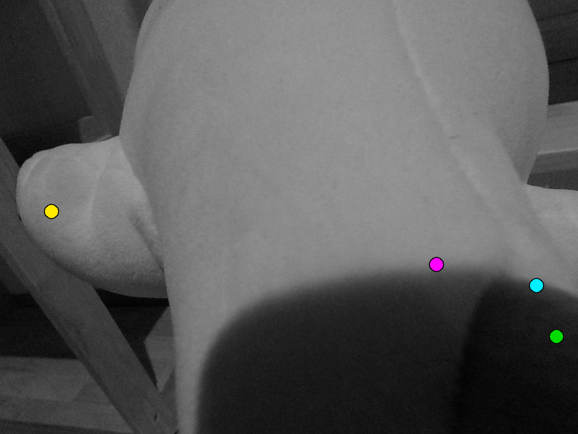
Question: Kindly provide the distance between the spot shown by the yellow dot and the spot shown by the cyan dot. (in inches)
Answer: 4.5 in

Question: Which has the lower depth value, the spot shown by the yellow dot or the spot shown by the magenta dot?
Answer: The spot shown by the magenta dot

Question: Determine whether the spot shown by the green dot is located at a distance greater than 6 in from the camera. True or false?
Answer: False

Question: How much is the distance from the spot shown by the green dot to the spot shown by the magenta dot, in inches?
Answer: 1.0 in

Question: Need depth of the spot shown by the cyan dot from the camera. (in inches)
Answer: 2.6 in

